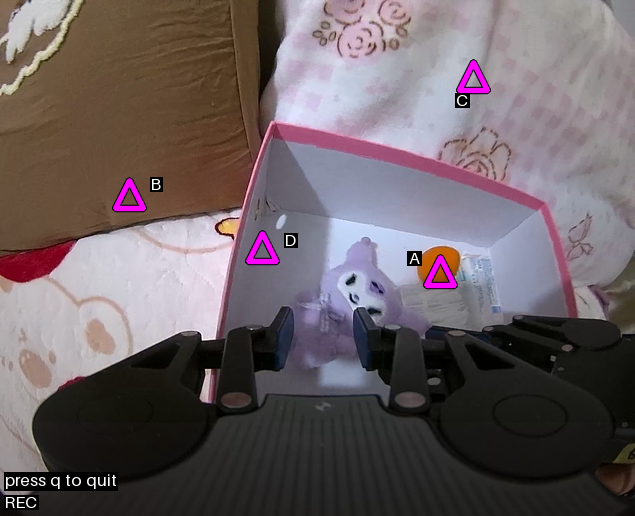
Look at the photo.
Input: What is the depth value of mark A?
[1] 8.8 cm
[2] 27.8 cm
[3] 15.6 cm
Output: 2
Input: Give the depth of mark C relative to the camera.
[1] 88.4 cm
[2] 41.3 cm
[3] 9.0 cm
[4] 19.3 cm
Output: 4
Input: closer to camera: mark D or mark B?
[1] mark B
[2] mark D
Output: 1
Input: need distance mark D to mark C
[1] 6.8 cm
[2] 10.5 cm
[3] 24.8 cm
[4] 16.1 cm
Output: 3
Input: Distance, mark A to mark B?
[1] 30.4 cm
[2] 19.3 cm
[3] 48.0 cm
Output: 1
